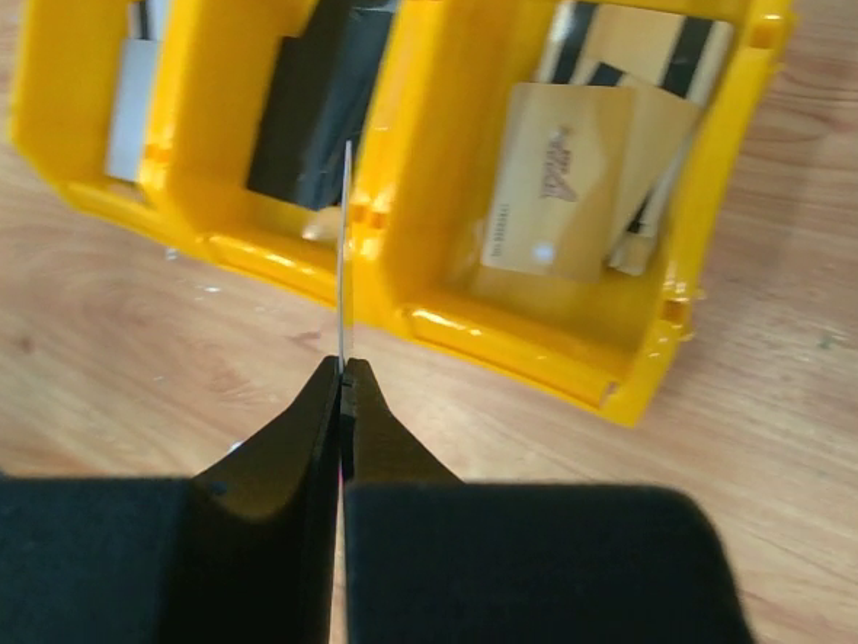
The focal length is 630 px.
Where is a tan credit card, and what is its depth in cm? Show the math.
Pixel: (569, 119)
Endpoints: (541, 273), (575, 85)
Size in the image = sqrt((575 - 541)^2 + (273 - 85)^2) = 191 px
Physical size: about 8.4 cm
Depth = focal length * physical size / size in the image = 630 * 8.4 / 191 = 27.7 cm
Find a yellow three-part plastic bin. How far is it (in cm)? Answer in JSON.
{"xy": [576, 337], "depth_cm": 28.0}
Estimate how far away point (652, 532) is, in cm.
3.2
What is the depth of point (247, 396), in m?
0.39
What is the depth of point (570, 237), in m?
0.28
